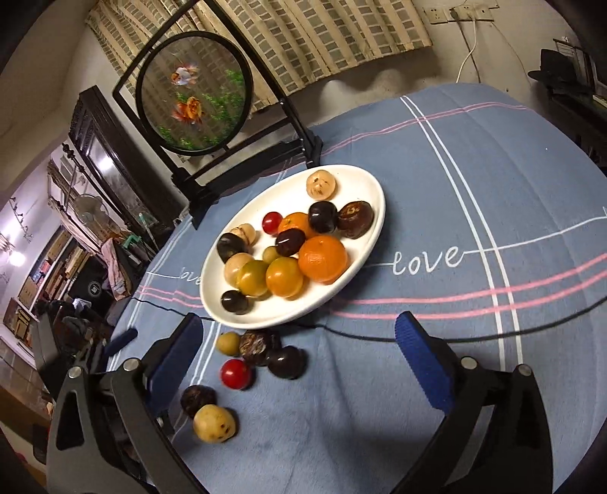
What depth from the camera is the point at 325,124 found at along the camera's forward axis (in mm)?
552

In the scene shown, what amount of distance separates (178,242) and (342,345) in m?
0.507

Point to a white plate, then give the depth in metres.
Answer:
(379,213), 0.205 metres

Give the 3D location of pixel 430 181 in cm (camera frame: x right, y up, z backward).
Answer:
(14.9, 7.7, -23.0)

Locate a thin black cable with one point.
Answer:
(378,339)

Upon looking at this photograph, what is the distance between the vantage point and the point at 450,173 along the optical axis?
21.8 cm

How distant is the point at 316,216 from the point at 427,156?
0.177 m

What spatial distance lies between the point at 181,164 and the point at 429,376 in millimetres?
1658

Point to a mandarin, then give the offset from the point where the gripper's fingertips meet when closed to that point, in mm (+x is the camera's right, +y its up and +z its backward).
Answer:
(323,259), offset (18, 27, -72)

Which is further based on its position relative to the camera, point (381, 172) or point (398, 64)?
point (398, 64)

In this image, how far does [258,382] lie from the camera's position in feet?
0.624

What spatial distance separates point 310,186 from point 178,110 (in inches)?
14.71

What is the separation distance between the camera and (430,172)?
0.238 meters

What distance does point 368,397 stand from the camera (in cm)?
13.5

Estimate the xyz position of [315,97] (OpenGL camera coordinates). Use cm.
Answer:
(6.8, 68.6, -90.1)

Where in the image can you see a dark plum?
(290, 241)

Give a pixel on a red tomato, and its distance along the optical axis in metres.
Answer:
(236, 373), 0.185 metres

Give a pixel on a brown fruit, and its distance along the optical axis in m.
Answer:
(255,344), 0.201 m

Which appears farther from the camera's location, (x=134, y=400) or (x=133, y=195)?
(x=133, y=195)

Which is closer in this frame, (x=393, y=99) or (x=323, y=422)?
(x=323, y=422)

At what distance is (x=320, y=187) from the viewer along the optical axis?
0.989ft

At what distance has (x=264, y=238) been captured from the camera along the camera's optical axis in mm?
335

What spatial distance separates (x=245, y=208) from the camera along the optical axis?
1.237 ft
